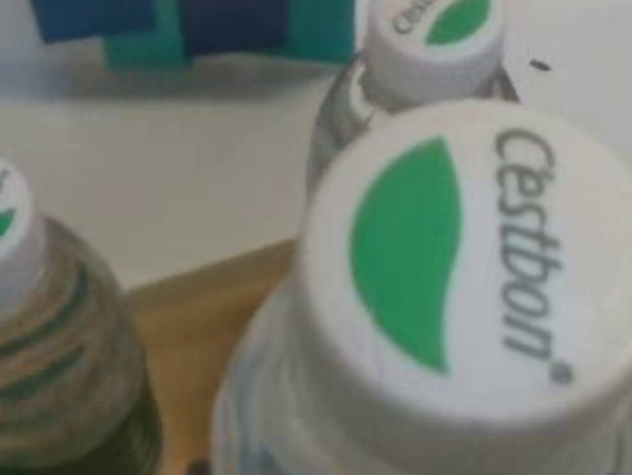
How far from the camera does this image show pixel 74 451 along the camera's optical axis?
35.8 centimetres

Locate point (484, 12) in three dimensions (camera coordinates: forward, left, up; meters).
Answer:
(0.344, -0.040, 0.054)

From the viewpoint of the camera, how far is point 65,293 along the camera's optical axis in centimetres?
32.5

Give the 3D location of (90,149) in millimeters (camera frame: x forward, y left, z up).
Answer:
(532, 88, 35)

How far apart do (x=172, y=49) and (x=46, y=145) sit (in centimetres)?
6.2

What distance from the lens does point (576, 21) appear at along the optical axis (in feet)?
1.841

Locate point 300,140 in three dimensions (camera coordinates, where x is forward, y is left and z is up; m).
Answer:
(0.536, 0.006, 0.038)

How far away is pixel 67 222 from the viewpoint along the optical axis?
518 millimetres

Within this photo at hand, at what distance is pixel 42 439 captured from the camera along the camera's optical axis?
13.59 inches

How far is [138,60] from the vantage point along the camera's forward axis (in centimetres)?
54.7

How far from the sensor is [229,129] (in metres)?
0.538

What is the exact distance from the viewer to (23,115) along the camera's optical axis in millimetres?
539

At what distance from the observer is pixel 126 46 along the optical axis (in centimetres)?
54.0

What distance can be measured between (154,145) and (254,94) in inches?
1.76
